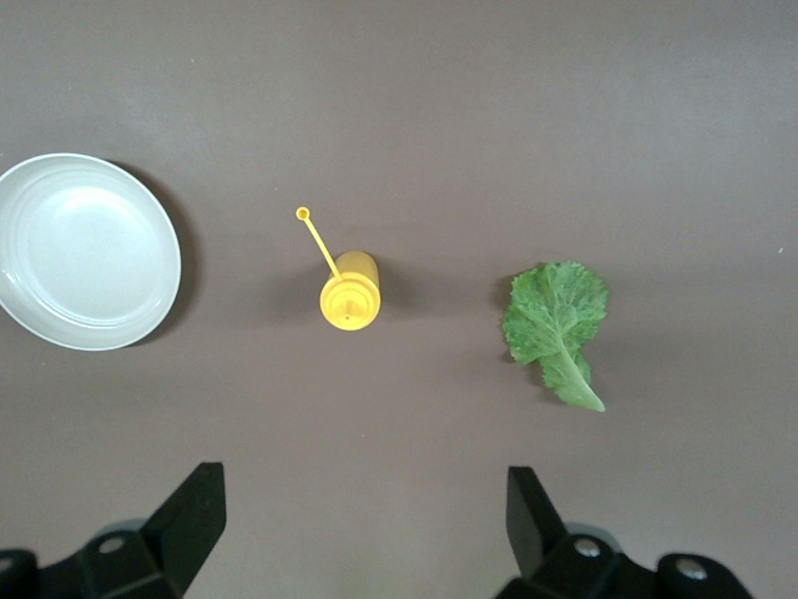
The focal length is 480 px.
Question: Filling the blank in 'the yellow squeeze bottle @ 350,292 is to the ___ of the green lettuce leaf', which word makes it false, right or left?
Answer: Right

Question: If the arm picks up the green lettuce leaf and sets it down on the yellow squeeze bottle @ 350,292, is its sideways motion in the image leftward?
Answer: Yes

